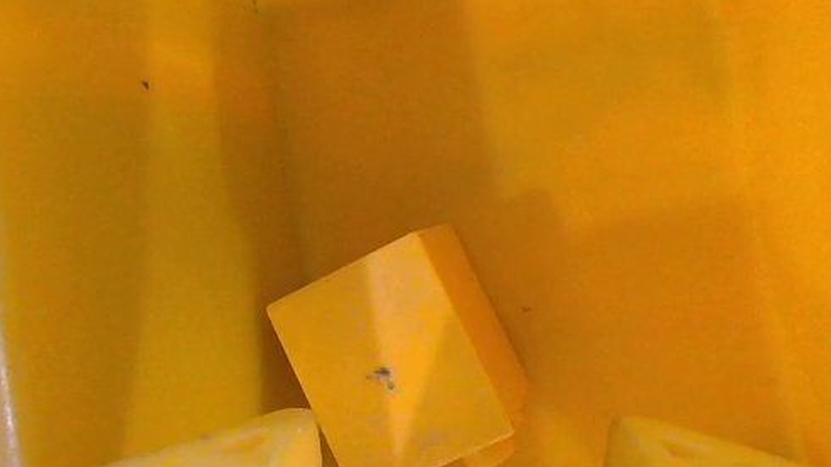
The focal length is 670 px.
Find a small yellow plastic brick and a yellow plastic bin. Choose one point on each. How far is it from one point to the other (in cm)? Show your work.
Small yellow plastic brick: pixel (395, 363), depth ≈ 11.5 cm
Yellow plastic bin: pixel (123, 118), depth ≈ 10.3 cm
Difference in the image plane ≈ 5.8 cm
Depth difference = 11.5 − 10.3 = 1.2 cm
Straight-line distance = √(difference in the image plane² + depth difference²) = √(5.8² + 1.2²) = 5.9 cm
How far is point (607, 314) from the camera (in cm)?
13.8
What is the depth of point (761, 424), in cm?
13.2
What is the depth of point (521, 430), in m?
0.141
